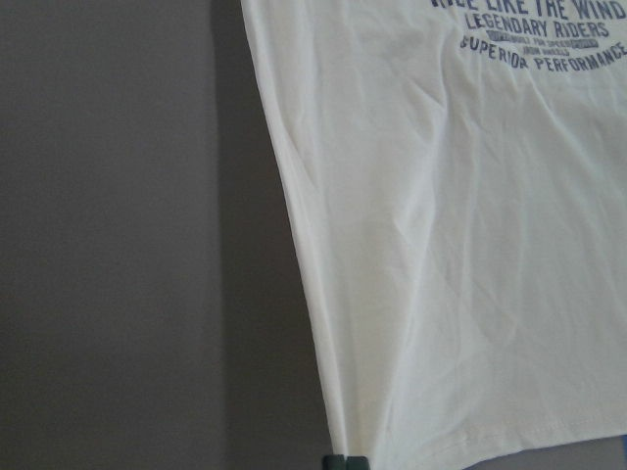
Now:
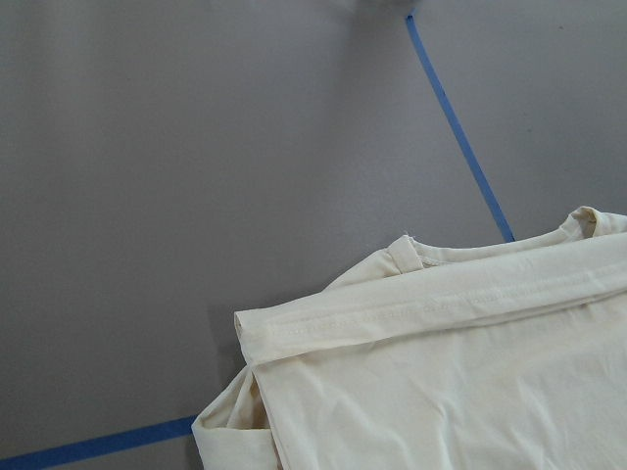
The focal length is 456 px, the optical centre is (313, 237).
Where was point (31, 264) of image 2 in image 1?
out of view
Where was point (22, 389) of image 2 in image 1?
out of view
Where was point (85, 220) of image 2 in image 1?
out of view
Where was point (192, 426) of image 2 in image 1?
out of view
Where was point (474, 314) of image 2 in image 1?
out of view
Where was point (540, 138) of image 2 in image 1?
out of view
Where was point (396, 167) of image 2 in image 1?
out of view
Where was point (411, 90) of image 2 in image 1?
out of view
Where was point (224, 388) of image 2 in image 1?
out of view
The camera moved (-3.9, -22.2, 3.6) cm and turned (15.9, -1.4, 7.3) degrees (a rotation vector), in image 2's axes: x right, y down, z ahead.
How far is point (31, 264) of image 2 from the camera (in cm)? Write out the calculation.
Same point in image 1: out of view, so can't triangulate
Depth ~ 30.4 cm
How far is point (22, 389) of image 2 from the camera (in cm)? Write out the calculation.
Same point in image 1: out of view, so can't triangulate
Depth ~ 26.9 cm
